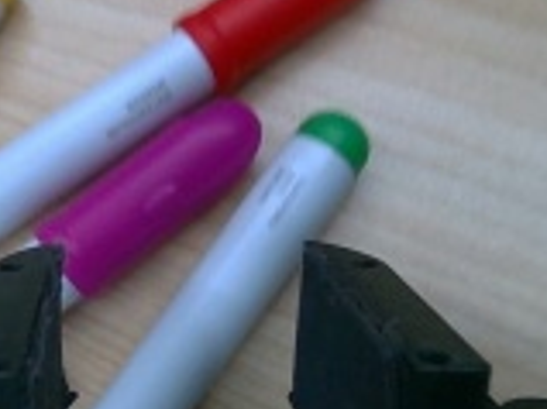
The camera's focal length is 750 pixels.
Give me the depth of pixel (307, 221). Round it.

14 centimetres

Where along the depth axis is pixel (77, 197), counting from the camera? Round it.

15 centimetres

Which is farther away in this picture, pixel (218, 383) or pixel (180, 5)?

pixel (180, 5)

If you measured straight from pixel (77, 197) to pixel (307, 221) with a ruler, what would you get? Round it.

5 centimetres

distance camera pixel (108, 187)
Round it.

14 centimetres

